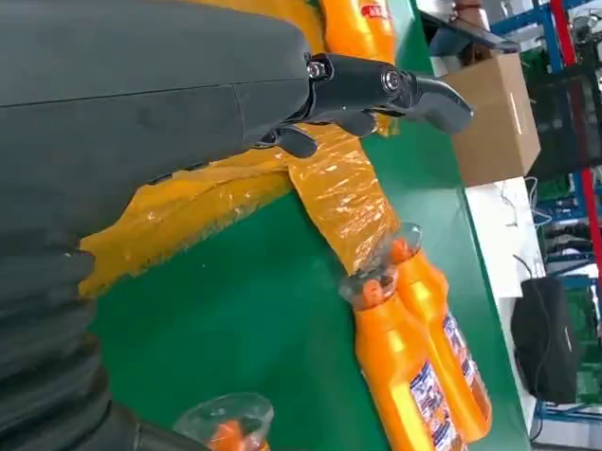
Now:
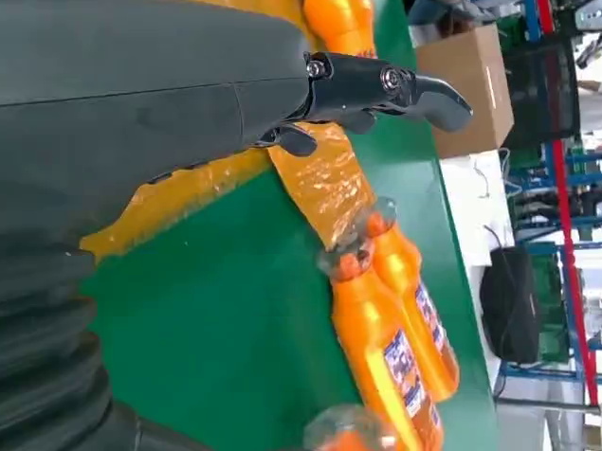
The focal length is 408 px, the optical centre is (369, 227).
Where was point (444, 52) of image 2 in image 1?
[465, 80]
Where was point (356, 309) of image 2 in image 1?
[381, 339]
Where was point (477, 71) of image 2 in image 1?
[500, 96]
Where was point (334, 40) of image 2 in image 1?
hidden
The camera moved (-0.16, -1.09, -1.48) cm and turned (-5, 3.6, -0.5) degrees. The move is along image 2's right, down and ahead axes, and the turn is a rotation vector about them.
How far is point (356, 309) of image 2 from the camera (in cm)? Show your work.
In image 1: (381, 339)
Lens distortion: small
Corrected for the turn = (381, 339) rotated by (5, -3.6, 0.5) degrees = (355, 302)
Disparity in y = 302 − 309 = -7 px, too small to triangulate
Depth by eye ≈ 39.5 cm
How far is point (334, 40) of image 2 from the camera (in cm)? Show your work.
In image 1: hidden, so can't triangulate
Depth by eye ≈ 44.3 cm
